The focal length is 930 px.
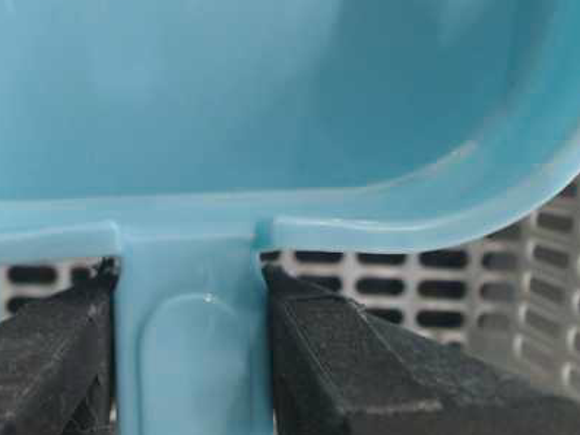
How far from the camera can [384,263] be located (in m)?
0.426

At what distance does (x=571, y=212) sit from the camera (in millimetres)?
384

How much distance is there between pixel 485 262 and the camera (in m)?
0.434

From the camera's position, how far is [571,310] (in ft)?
1.241

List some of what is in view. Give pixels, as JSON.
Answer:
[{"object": "pan", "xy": [199, 53]}]

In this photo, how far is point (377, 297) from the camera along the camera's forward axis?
0.427 m

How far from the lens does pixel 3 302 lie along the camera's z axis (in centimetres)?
40.0
